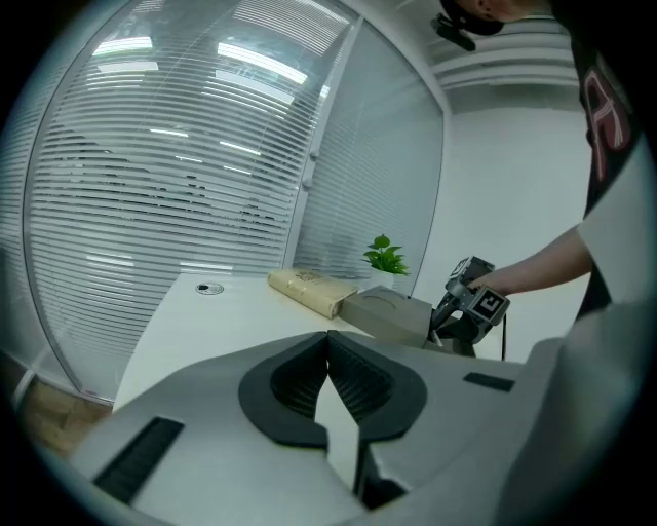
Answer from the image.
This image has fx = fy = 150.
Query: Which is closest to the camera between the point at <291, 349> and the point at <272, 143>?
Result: The point at <291, 349>
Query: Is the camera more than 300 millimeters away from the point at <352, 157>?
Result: Yes
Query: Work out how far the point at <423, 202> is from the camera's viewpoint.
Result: About 976 millimeters
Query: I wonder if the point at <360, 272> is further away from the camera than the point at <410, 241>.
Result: No
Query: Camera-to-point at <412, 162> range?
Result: About 801 millimeters
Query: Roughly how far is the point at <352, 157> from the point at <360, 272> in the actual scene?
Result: About 536 millimeters
